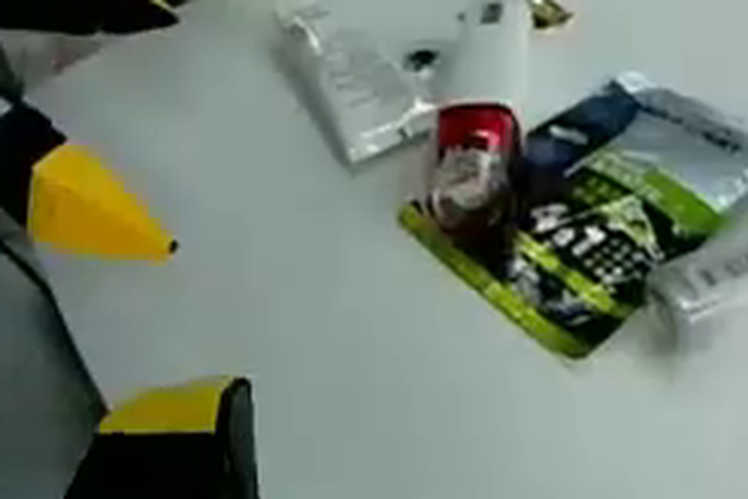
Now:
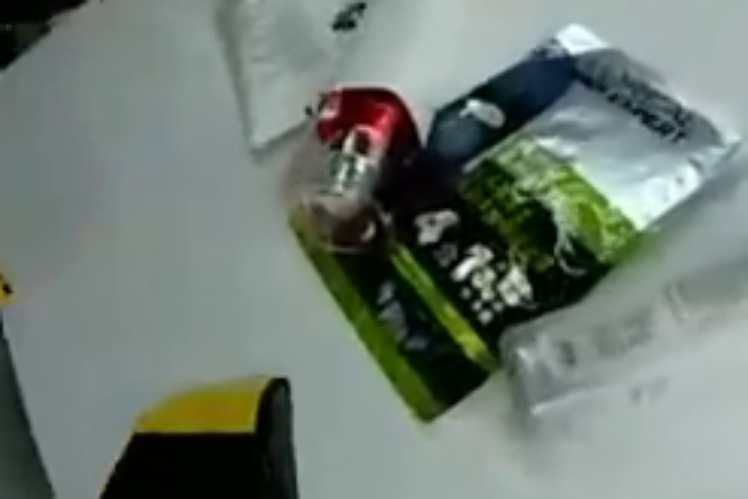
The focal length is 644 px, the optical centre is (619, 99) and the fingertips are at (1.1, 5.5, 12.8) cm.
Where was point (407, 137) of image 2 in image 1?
[516, 146]
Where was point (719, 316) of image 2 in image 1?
out of view
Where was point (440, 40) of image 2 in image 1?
[518, 78]
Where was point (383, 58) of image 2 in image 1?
[480, 85]
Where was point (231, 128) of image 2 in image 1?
[318, 146]
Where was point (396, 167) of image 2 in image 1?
[507, 170]
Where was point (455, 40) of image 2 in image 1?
[526, 80]
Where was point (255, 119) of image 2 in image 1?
[348, 137]
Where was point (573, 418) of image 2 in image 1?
[715, 329]
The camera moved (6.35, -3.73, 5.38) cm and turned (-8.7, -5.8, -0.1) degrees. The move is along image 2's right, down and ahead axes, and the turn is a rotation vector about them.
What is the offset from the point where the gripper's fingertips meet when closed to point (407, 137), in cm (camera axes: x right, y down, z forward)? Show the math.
Match in image 1: (516, 146)
Lens distortion: small
Without the rotation = (516, 146) rotated by (8.7, 5.8, 0.1) degrees = (582, 48)
Disparity in x = 582 − 407 = 175 px
Pixels from centre = 582 − 619 = -37 px
Depth = (focal length × move right − pixels from centre × move ahead) ÷ disparity = (644 × 6.35 − (-37) × 5.38) ÷ 175 = (4089.4 − (-199.06)) ÷ 175 = 4288.46 ÷ 175 = 24.5 cm
Right of the camera ≈ -8.4 cm
Down from the camera ≈ 1.5 cm
Offset = (right, down, depth) − fingertips = (-8.4, 1.5, 24.5) − (1.1, 5.5, 12.8) = (-9.5, -4.0, 11.7) cm
Between the fingers? no
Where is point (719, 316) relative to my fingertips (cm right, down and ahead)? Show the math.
Match in image 1: out of view, so can't triangulate
Depth by eye ≈ 16.0 cm
Right of the camera ≈ 2.6 cm
Down from the camera ≈ 5.7 cm
Offset = (right, down, depth) − fingertips = (2.6, 5.7, 16.0) − (1.1, 5.5, 12.8) = (1.5, 0.2, 3.2) cm
Between the fingers? no
